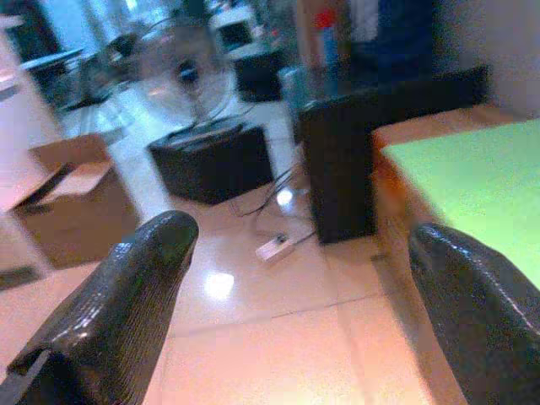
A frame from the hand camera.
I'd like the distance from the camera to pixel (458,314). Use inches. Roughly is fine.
3 inches
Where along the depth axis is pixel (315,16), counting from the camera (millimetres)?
1125 millimetres
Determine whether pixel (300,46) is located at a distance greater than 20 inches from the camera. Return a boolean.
true
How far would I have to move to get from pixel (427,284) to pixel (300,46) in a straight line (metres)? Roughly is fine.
1.31 metres
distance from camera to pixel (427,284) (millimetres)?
90 millimetres
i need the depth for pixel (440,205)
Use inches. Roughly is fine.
19 inches
